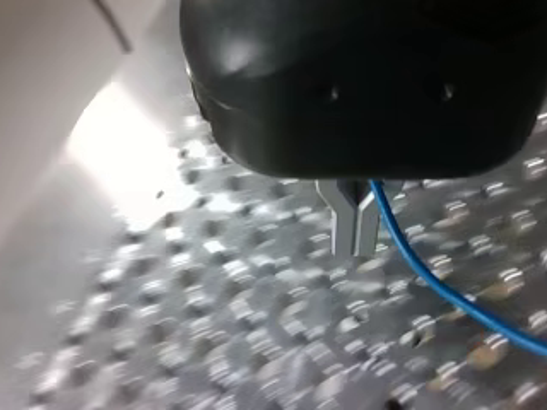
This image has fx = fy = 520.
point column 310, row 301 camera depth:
0.170 m
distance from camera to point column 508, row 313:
0.146 m
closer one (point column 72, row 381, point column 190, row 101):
point column 72, row 381
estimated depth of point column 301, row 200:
0.189 m
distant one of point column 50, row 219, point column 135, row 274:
point column 50, row 219
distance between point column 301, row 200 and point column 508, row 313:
0.080 m
